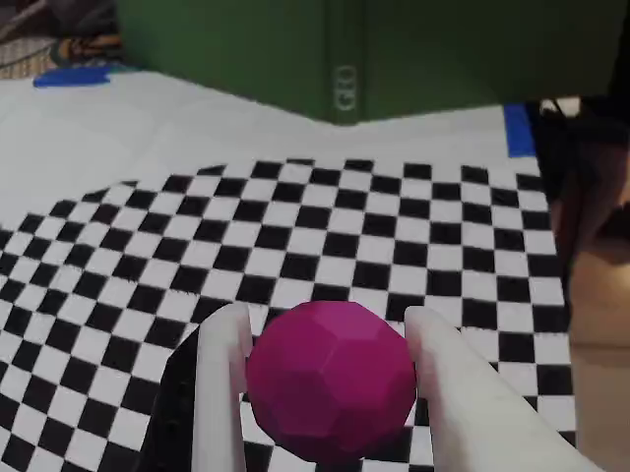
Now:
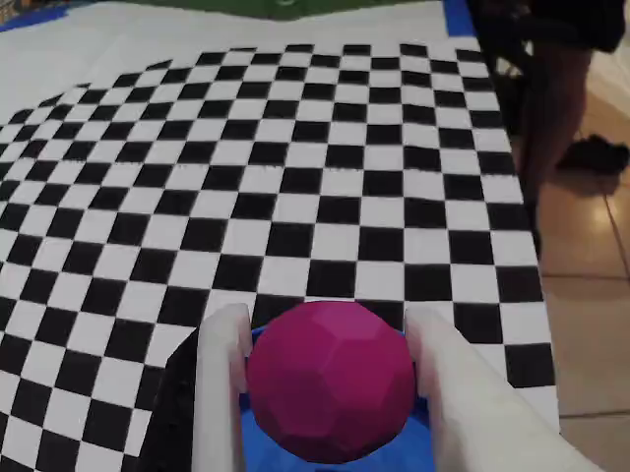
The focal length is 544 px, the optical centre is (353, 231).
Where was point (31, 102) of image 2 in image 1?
[73, 192]
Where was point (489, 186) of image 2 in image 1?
[540, 342]
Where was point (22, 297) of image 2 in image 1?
[82, 427]
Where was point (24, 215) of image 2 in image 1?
[76, 336]
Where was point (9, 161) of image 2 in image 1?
[54, 265]
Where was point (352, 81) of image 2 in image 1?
[412, 210]
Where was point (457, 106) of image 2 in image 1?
[514, 246]
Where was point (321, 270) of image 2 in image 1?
hidden
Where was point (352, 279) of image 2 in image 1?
[408, 442]
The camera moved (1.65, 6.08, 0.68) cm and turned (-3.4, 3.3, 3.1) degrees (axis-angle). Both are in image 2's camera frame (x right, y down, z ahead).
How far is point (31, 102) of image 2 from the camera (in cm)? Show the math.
Match in image 1: (73, 192)
Lens distortion: too large to triangulate
Depth by eye ~ 32.4 cm
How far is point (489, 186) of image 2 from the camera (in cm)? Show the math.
Match in image 1: (540, 342)
Lens distortion: too large to triangulate
Depth by eye ~ 26.7 cm
